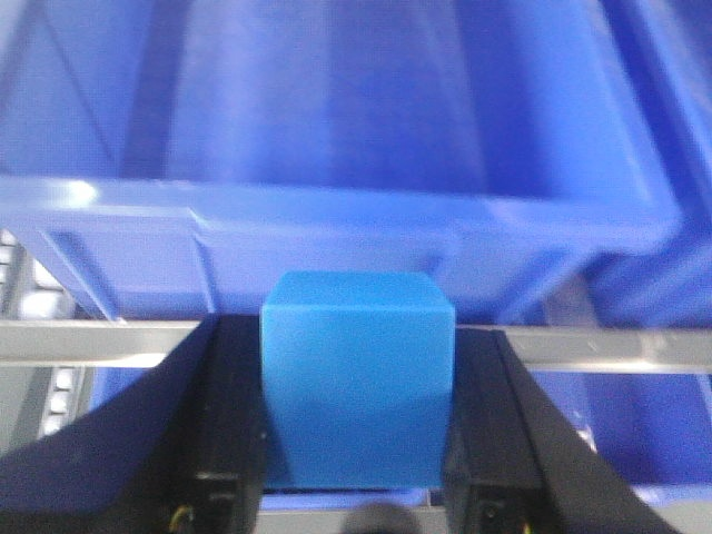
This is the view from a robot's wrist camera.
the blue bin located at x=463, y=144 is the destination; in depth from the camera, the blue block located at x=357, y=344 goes farther
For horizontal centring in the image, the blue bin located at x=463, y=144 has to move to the left.
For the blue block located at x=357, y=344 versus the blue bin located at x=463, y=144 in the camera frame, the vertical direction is down.
